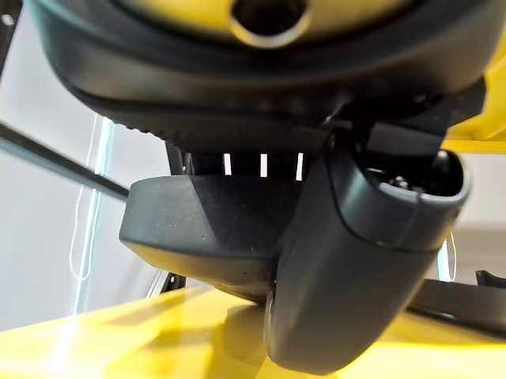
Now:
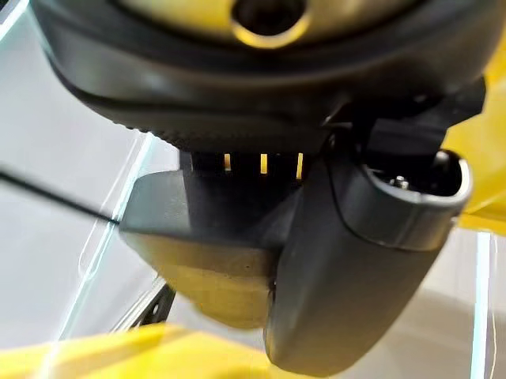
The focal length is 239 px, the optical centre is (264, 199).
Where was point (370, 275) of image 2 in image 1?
on the gripper
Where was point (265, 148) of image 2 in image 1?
on the gripper
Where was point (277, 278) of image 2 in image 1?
on the gripper
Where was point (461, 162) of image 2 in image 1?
on the gripper
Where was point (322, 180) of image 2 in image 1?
on the gripper
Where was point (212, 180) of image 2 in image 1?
moved
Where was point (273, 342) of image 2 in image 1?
on the gripper
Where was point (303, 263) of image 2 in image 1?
on the gripper
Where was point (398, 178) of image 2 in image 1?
on the gripper
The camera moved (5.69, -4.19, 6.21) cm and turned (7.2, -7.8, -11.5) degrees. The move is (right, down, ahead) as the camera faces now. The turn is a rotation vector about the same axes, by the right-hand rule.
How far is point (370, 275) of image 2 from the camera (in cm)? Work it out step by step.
In image 1: it moves with the camera, so can't triangulate
Depth by eye ≈ 6.3 cm
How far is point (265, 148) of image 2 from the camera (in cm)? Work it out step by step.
In image 1: it moves with the camera, so can't triangulate
Depth by eye ≈ 7.4 cm
